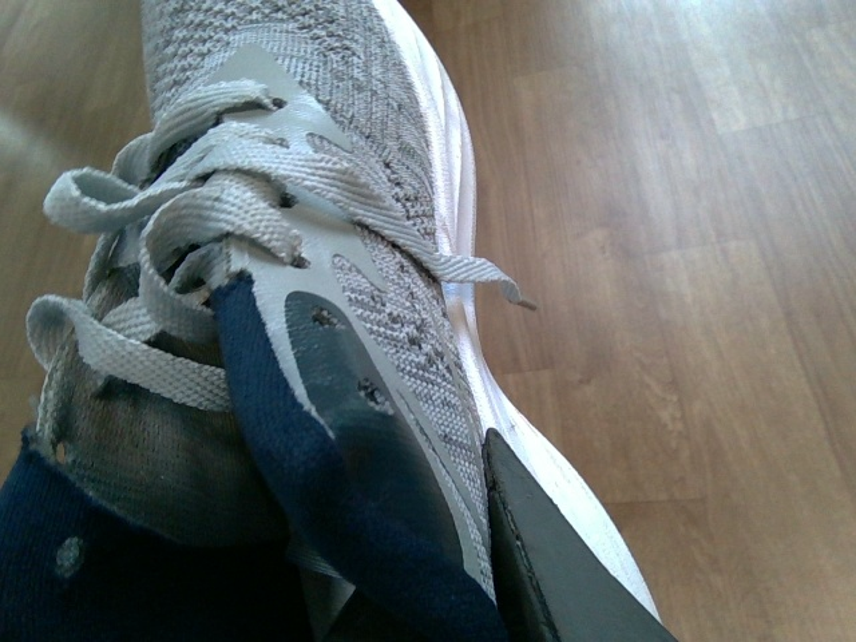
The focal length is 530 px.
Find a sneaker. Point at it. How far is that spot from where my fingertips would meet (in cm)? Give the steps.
Where the fingertips would meet: at (470, 447), depth: about 10.0 cm
Sneaker: at (269, 375), depth: about 6.1 cm
Forward = object depth - fingertip depth = 6.1 - 10.0 = -3.9 cm
Right of the fingertips: about -2.6 cm
Down from the fingertips: about -1.7 cm
Straight-line distance = sqrt(forward^2 + right^2 + down^2) = sqrt((-3.9)^2 + (-2.6)^2 + (-1.7)^2) = 5.0 cm
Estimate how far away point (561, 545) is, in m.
0.069
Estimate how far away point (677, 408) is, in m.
0.494
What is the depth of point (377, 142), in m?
0.107
